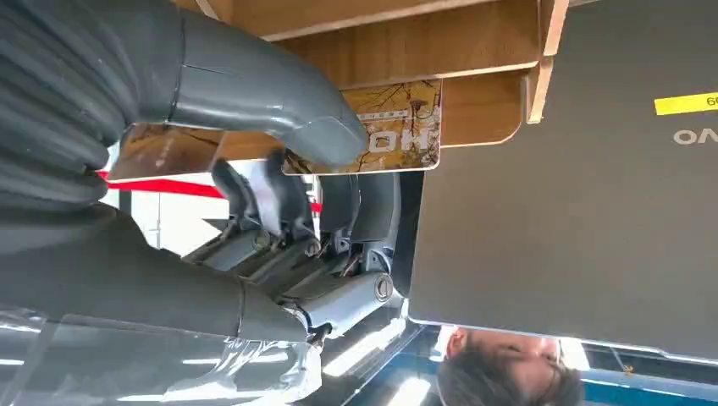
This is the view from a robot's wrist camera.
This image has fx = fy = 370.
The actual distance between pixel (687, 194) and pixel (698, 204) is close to 6 mm.
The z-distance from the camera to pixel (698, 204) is 175 mm.
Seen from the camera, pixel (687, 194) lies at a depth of 178 mm.
